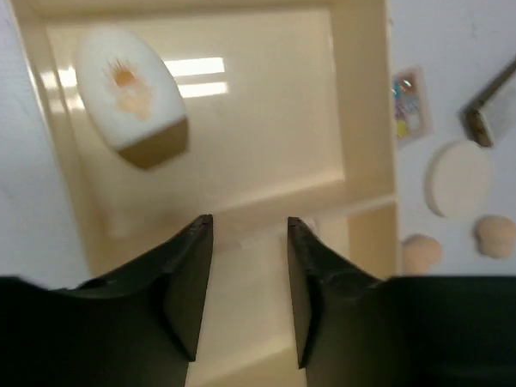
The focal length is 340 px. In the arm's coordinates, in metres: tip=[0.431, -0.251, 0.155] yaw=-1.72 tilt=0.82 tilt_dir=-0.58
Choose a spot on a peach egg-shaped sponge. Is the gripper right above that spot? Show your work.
Peach egg-shaped sponge: pixel (497, 232)
Spot straight below the gripper: (189, 181)
Offset right in the image ≈ 0.352 m
Offset up in the image ≈ -0.076 m
Image right, in the arm's axes = (cos(yaw), sin(yaw)) = (cos(-1.72), sin(-1.72)) = (-0.149, -0.989)
Image up, in the arm's axes = (-sin(yaw), cos(yaw)) = (0.989, -0.149)
Move = offset right × image right + offset up × image up = 0.352 × (-0.149, -0.989) + (-0.076) × (0.989, -0.149) = (-0.128, -0.337) m
Target = tip + move = (0.431, -0.251) + (-0.128, -0.337) = (0.303, -0.588) m
Distance to move = √((-0.128)² + (-0.337)²) = 0.360 m
Lined up (within 0.02 m)? 0.360 ≥ 0.02, so no
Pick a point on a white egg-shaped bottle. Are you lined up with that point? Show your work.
White egg-shaped bottle: pixel (133, 100)
Spot straight below the gripper: (189, 181)
Offset right in the image ≈ -0.040 m
Offset up in the image ≈ 0.061 m
Image right, in the arm's axes = (cos(yaw), sin(yaw)) = (cos(-1.72), sin(-1.72)) = (-0.149, -0.989)
Image up, in the arm's axes = (-sin(yaw), cos(yaw)) = (0.989, -0.149)
Move = offset right × image right + offset up × image up = -0.040 × (-0.149, -0.989) + 0.061 × (0.989, -0.149) = (0.066, 0.030) m
Target = tip + move = (0.431, -0.251) + (0.066, 0.030) = (0.497, -0.221) m
Distance to move = √(0.066² + 0.030²) = 0.072 m
Lined up (within 0.02 m)? 0.072 ≥ 0.02, so no
